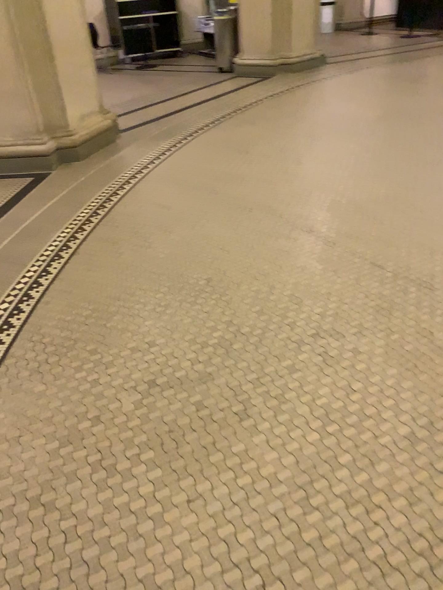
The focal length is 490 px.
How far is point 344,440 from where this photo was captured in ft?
5.19

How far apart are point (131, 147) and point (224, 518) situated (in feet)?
12.8

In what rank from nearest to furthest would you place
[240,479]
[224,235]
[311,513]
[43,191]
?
[311,513], [240,479], [224,235], [43,191]

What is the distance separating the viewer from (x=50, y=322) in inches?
89.3

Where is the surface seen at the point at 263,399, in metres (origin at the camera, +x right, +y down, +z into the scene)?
(0.15, 0.40, 1.77)

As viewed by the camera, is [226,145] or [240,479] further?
[226,145]

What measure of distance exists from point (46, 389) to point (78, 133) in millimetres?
3281

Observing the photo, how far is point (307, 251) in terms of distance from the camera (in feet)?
8.82

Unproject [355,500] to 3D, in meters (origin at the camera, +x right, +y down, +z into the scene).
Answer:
(0.39, 0.61, 1.40)

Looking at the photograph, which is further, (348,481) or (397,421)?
(397,421)

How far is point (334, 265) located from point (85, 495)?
1639 millimetres

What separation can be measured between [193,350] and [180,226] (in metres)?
1.26

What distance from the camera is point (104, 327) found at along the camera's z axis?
2203 millimetres

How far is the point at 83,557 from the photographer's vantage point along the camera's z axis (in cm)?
131

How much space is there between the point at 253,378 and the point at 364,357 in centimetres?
45

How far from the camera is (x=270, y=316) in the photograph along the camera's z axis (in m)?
2.19

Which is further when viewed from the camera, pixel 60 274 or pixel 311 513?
pixel 60 274

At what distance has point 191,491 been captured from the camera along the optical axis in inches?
57.6

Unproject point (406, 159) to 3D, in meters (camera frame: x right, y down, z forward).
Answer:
(1.46, -1.02, 3.85)

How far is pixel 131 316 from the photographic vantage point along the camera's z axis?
7.45 ft

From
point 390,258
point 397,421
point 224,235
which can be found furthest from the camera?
point 224,235

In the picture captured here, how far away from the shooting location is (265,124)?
4918 mm

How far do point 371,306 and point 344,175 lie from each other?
174 cm
